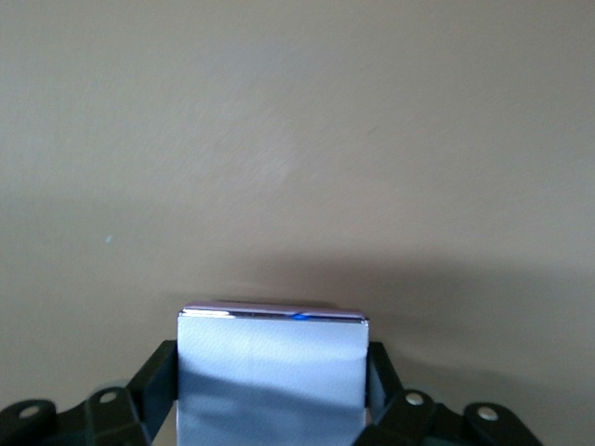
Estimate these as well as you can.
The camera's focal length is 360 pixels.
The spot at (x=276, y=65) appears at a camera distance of 15.9 cm.
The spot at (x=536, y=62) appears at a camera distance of 14.9 cm.
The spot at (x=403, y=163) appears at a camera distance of 15.5 cm.
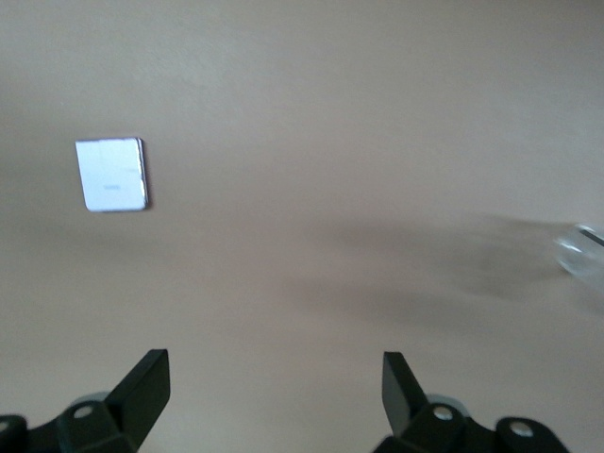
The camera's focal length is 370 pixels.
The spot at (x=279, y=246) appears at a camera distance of 46.5 cm.
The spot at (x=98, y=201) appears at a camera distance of 44.5 cm.
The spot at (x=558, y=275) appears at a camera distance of 45.8 cm.
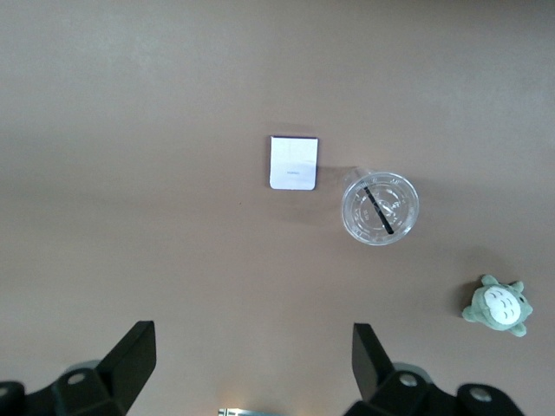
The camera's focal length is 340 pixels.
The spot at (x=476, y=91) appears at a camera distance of 51.6 cm.
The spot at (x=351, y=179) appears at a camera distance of 56.1 cm.
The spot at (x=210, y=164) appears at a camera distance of 56.2 cm.
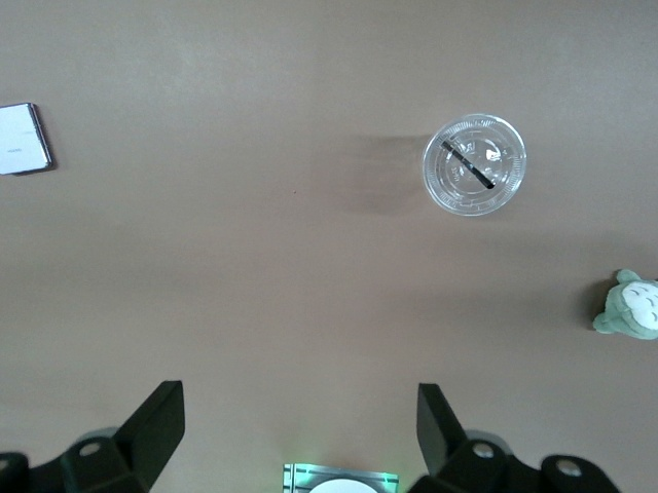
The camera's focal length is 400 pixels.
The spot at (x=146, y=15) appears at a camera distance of 49.5 cm.
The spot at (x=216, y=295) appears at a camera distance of 59.8 cm.
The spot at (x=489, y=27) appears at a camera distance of 47.4 cm.
